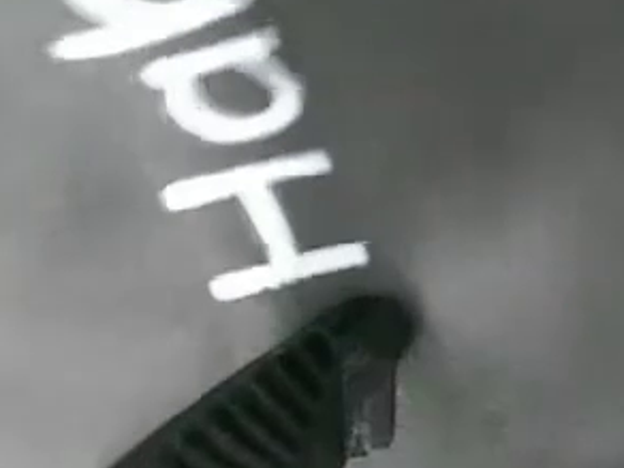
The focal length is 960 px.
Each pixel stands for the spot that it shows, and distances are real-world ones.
<question>Any idea how far the point at column 471, row 357 is from the point at column 176, row 458? Round it.</question>
<answer>roughly 0.04 m</answer>
<question>Which is at less depth: the point at column 176, row 458 or the point at column 481, row 355?</question>
<answer>the point at column 176, row 458</answer>
<question>Find how much deeper the point at column 571, row 315 is than the point at column 227, row 464 in this image. Round it.</question>
<answer>roughly 0.02 m</answer>
<question>I want to know how far the point at column 227, row 464 is from the point at column 157, row 381. Round it.</question>
<answer>roughly 0.04 m</answer>
<question>How far into the scene is the point at column 473, row 253, counting from the camera? Round it.</question>
<answer>roughly 0.12 m</answer>
<question>Distance of the point at column 471, row 357 from the lens? Round it.</question>
<answer>roughly 0.13 m</answer>
